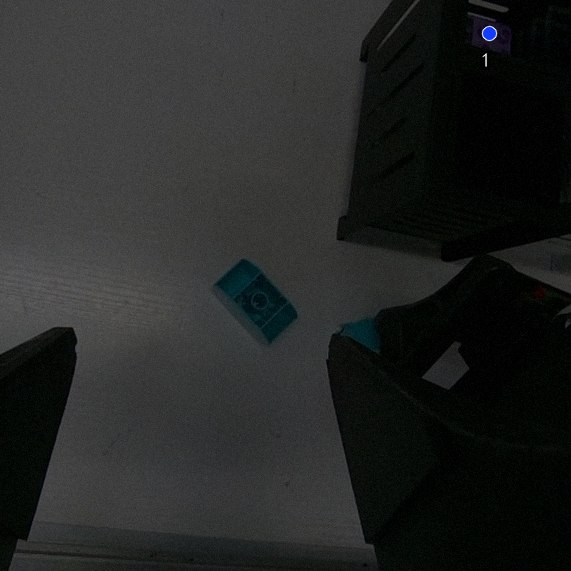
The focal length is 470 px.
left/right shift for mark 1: right 20.5 cm
